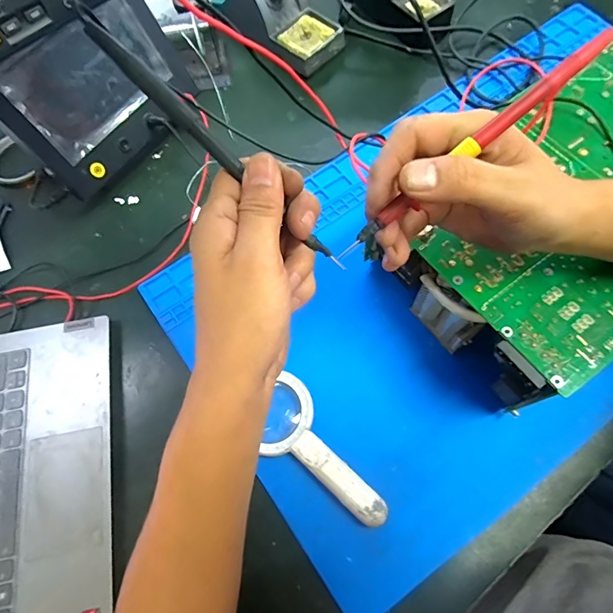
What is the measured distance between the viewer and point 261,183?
208 millimetres

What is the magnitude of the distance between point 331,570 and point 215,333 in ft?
0.875

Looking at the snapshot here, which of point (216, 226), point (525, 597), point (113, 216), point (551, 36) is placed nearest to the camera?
point (216, 226)

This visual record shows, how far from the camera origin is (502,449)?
0.362 m

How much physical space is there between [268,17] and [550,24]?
0.393 metres

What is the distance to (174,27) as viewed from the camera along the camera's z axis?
51.1 centimetres

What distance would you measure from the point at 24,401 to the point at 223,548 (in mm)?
283

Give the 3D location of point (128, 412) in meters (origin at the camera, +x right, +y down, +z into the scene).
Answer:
(-0.181, 0.109, 0.404)

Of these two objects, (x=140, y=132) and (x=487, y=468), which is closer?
(x=487, y=468)

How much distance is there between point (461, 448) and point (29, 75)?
552mm

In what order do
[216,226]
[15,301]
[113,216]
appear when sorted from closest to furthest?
1. [216,226]
2. [15,301]
3. [113,216]

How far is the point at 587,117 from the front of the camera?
0.355 meters

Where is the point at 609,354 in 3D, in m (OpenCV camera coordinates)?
(0.210, 0.034, 0.276)

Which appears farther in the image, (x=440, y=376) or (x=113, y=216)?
(x=113, y=216)

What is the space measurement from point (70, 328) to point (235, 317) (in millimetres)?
329

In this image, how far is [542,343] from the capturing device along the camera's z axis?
28.3cm

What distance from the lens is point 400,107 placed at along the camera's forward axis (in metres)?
0.540

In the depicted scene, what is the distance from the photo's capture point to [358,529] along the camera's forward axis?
1.138 ft

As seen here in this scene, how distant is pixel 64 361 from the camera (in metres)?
0.415

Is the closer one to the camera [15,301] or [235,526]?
[235,526]

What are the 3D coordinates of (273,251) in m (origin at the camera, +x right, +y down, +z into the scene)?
(-0.016, -0.026, 0.197)

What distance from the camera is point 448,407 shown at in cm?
38.5

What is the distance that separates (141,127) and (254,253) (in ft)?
1.309
